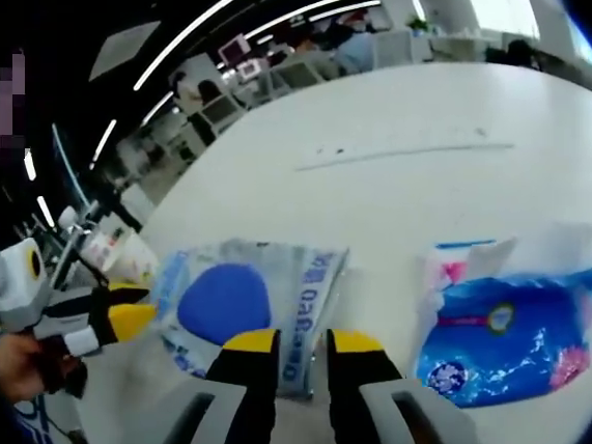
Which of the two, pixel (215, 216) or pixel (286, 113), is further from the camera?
Pixel (286, 113)
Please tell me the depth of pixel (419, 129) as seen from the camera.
Around 246 mm
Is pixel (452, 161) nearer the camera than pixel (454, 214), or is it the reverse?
Pixel (454, 214)
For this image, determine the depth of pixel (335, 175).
Around 249 mm
